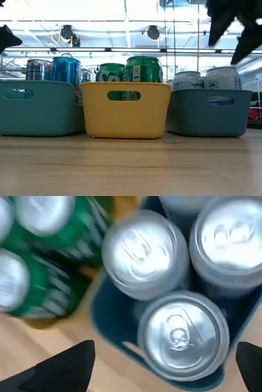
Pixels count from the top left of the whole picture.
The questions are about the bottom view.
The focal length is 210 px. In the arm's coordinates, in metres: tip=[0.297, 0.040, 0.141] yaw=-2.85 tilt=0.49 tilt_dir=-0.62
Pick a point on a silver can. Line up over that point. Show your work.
Silver can: at (183, 335)
Where the gripper would land: (176, 340)
Offset right in the image ≈ 0.005 m
Offset up in the image ≈ 0.004 m
Image right, in the arm's axes = (cos(yaw), sin(yaw)) = (cos(-2.85), sin(-2.85)) = (-0.958, -0.287)
Image up, in the arm's axes = (-sin(yaw), cos(yaw)) = (0.287, -0.958)
Move = offset right × image right + offset up × image up = 0.005 × (-0.958, -0.287) + 0.004 × (0.287, -0.958) = (-0.004, -0.005) m
Target = tip + move = (0.297, 0.040) + (-0.004, -0.005) = (0.293, 0.035) m
Distance to move = √((-0.004)² + (-0.005)²) = 0.006 m
Already lined up (within 0.02 m)? 0.006 < 0.02, so yes
